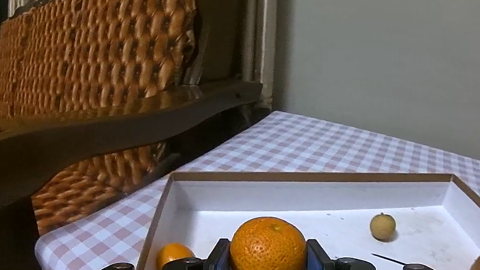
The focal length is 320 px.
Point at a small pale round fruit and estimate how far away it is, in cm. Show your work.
Position in the image: (383, 226)
Edges: (381, 240), (384, 213)
Apparent size = sqrt((384 - 381)^2 + (240 - 213)^2) = 27 px
Real size ≈ 2.6 cm
Depth = focal length * real size / apparent size = 320 * 2.6 / 27 = 30.8 cm
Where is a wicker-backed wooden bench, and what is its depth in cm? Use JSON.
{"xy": [92, 57], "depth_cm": 66.8}
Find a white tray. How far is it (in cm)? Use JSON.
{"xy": [311, 194], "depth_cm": 32.6}
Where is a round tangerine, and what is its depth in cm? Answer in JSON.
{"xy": [267, 255], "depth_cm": 12.9}
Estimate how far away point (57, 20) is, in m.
0.78
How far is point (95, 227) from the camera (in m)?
0.29
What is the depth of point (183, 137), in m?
0.56
